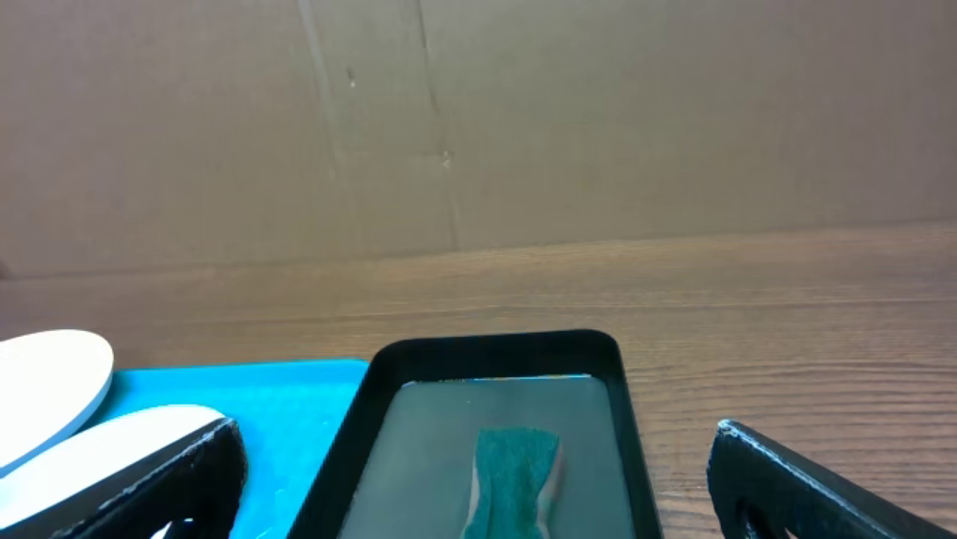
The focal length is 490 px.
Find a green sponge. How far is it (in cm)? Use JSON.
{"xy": [516, 451], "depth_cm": 29.0}
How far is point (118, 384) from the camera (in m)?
0.462
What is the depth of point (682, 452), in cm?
30.9
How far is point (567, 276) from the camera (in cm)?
55.3
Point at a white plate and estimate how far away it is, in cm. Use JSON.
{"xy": [54, 361], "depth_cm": 47.5}
